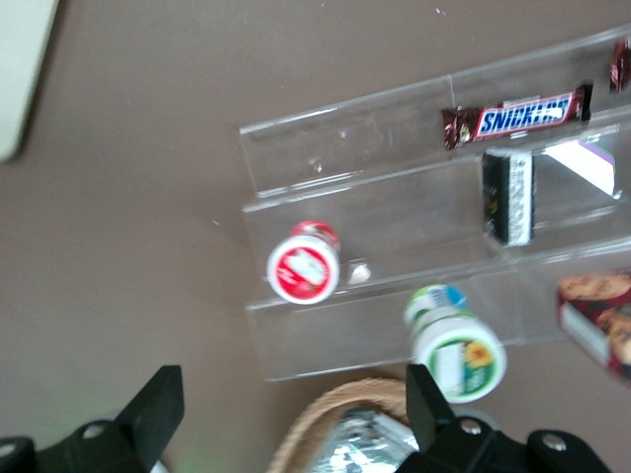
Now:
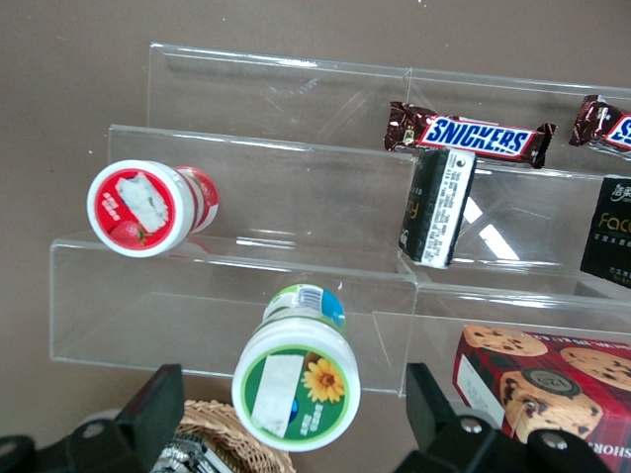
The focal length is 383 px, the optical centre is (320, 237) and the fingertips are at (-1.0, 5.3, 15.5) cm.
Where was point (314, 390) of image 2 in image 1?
[472, 362]
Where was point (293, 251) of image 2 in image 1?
[407, 259]
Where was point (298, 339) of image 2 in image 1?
[452, 335]
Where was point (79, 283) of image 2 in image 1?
[273, 329]
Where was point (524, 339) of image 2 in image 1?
[609, 282]
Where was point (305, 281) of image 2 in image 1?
[428, 283]
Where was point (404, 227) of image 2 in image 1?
[486, 216]
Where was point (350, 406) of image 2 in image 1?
[498, 365]
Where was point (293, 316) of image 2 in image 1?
[440, 318]
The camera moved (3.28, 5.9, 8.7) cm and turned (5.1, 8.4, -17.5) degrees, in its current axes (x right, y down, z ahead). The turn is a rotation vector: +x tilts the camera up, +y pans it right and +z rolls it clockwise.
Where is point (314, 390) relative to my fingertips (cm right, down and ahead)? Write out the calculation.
In image 1: (472, 362)
Lens distortion: small
With the camera's turn undone = (472, 362) rotated by (-5.1, -8.4, 17.5) degrees = (367, 427)
Shift in x = 367 - 314 = 53 px
Pixels from centre = 367 - 320 = 47 px
Depth = (focal length * move right - pixels from centre * move ahead) / shift = (383 * 3.28 - 47 * 8.7) / 53 = (1256.24 - 408.9) / 53 = 847.34 / 53 = 16.0 cm
Right of the camera = (x - centre x) * depth / focal length = (314 - 320) * 16.0 / 383 = -0.3 cm
Down from the camera = (y - centre y) * depth / focal length = (390 - 237) * 16.0 / 383 = 6.4 cm
Offset = (right, down, depth) - fingertips = (-0.3, 6.4, 16.0) - (-1.0, 5.3, 15.5) = (0.7, 1.1, 0.5) cm
Between the fingers? maybe
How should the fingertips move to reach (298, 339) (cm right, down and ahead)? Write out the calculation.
In image 1: (452, 335)
Lens distortion: small
With the camera's turn undone = (452, 335) rotated by (-5.1, -8.4, 17.5) degrees = (356, 395)
Shift in x = 356 - 298 = 58 px
Pixels from centre = 356 - 320 = 36 px
Depth = (focal length * move right - pixels from centre * move ahead) / shift = (383 * 3.28 - 36 * 8.7) / 58 = (1256.24 - 313.2) / 58 = 943.04 / 58 = 16.3 cm
Right of the camera = (x - centre x) * depth / focal length = (298 - 320) * 16.3 / 383 = -0.9 cm
Down from the camera = (y - centre y) * depth / focal length = (339 - 237) * 16.3 / 383 = 4.3 cm
Offset = (right, down, depth) - fingertips = (-0.9, 4.3, 16.3) - (-1.0, 5.3, 15.5) = (0.1, -1.0, 0.8) cm
Between the fingers? maybe
